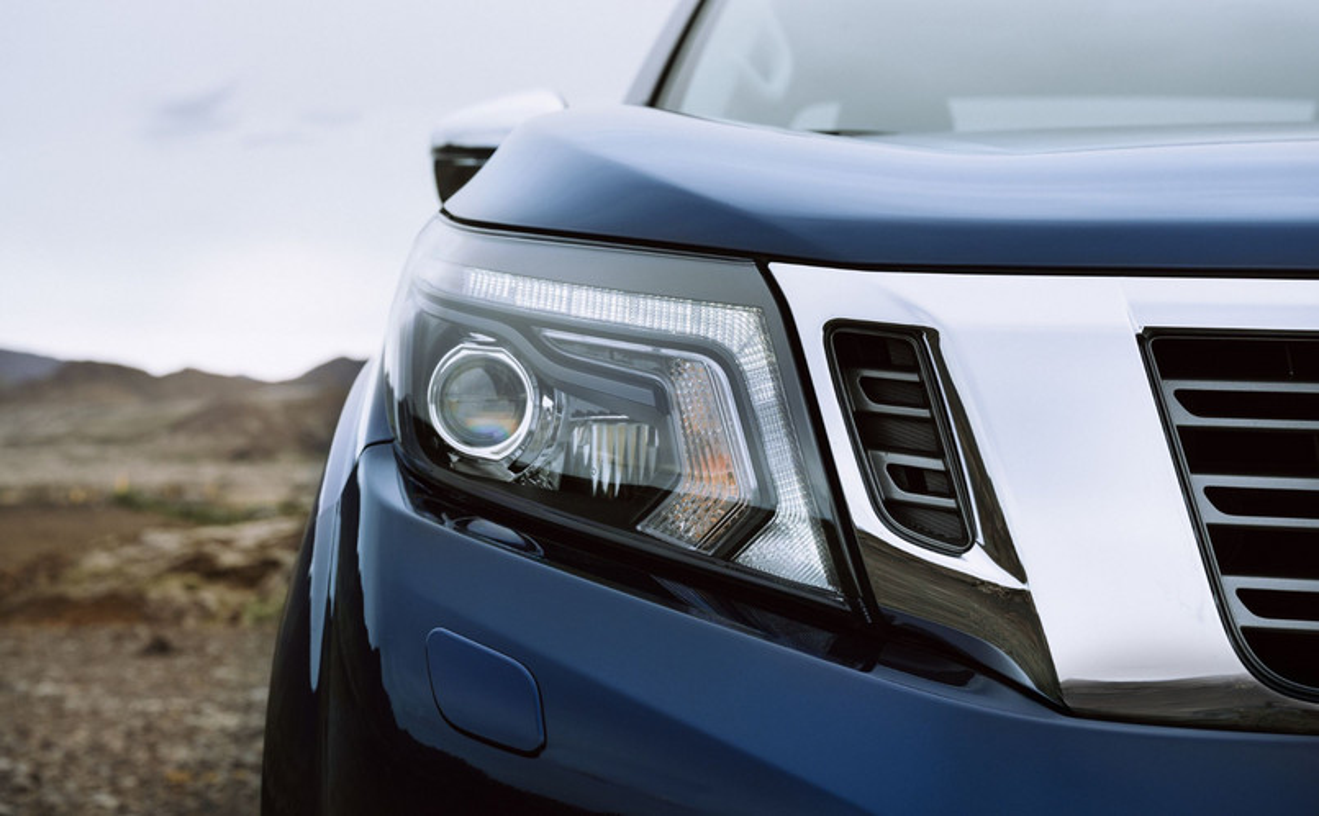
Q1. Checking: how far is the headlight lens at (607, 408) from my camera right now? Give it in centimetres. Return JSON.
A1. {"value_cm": 181.8}

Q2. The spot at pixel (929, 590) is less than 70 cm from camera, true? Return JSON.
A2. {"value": false}

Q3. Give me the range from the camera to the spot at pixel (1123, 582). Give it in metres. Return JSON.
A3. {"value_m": 1.653}

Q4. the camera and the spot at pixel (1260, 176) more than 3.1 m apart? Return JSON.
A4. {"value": false}

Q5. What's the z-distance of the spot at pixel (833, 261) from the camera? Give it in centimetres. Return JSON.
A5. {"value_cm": 176.8}

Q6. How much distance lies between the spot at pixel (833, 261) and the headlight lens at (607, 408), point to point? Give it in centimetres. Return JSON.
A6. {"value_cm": 26.1}

